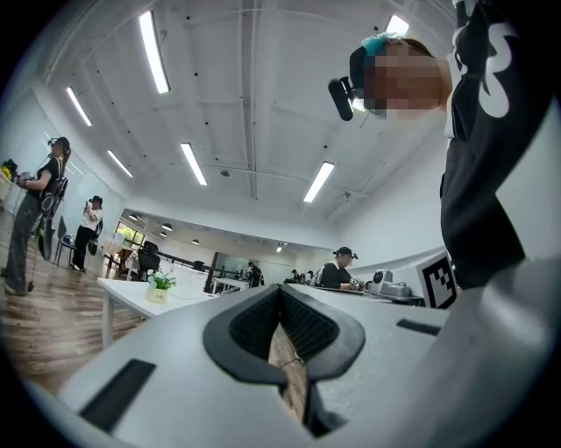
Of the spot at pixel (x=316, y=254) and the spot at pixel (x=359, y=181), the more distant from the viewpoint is the spot at pixel (x=316, y=254).
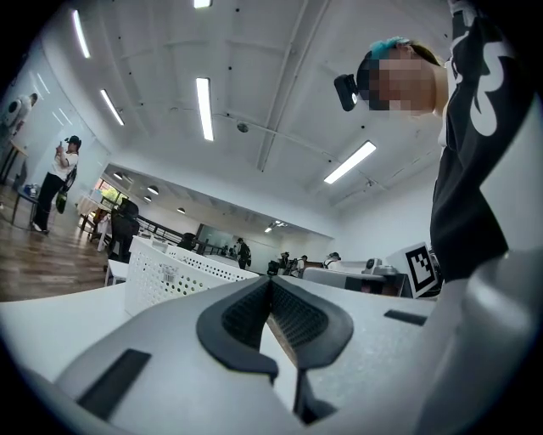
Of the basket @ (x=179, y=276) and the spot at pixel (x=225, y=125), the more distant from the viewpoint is the spot at pixel (x=225, y=125).
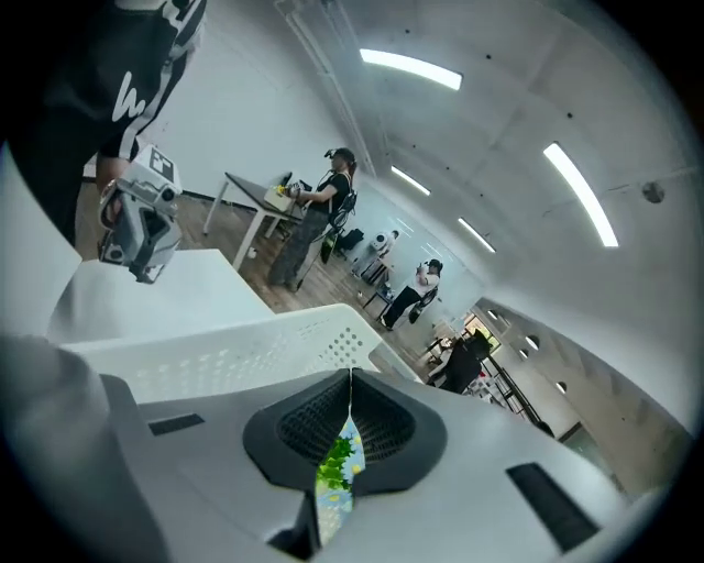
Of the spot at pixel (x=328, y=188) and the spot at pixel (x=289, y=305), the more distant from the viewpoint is the spot at pixel (x=289, y=305).
